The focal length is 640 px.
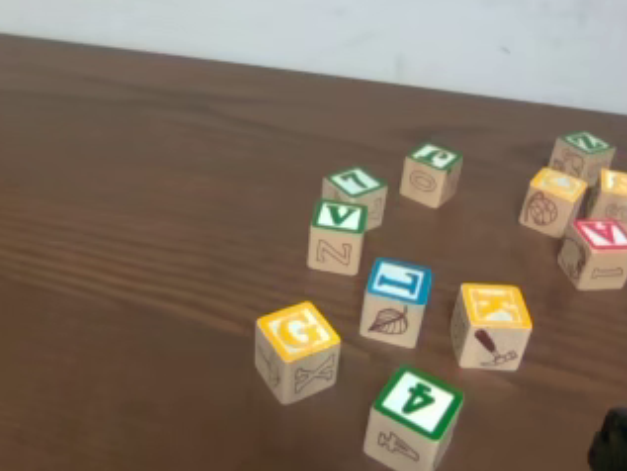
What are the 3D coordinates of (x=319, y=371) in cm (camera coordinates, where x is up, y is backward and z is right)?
(-6.2, -29.8, 0.2)

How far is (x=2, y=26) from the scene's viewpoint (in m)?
0.66

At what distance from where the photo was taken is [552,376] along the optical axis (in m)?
0.33

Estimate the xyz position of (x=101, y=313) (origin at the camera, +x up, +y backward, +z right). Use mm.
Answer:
(-42, -337, -113)

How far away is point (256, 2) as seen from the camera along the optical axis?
1.956 ft

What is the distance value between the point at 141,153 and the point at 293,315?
0.23 m

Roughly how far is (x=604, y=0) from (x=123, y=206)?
16.63 inches

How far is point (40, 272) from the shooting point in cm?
36.0

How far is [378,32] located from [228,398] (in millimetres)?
402

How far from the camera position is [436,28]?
0.58m

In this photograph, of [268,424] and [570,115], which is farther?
[570,115]

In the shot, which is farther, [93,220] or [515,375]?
[93,220]

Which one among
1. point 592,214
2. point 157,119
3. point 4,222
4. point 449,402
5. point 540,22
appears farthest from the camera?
point 540,22

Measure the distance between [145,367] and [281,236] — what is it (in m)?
0.13

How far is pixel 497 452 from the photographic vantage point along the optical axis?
0.944ft

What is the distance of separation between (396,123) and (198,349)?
0.29 meters

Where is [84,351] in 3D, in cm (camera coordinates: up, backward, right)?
(-5.8, -31.6, -11.5)

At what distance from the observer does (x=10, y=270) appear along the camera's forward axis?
360 millimetres

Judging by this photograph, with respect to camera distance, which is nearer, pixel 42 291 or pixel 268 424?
pixel 268 424

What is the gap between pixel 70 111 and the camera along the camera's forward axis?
1.720 feet

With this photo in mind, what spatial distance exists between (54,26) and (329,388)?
1.735 ft

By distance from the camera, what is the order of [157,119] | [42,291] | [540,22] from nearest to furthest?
[42,291]
[157,119]
[540,22]

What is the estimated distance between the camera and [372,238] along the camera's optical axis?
40.9cm
